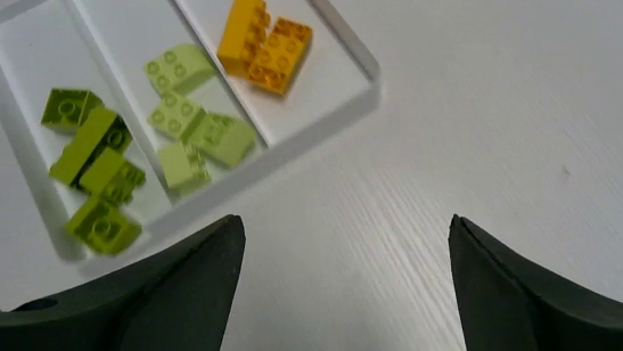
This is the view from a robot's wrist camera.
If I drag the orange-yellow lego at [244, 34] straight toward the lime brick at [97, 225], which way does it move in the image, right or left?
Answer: Left.
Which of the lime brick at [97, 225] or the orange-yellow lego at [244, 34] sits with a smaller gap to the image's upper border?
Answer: The orange-yellow lego.
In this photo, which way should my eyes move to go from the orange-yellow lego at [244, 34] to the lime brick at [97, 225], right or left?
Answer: Left.
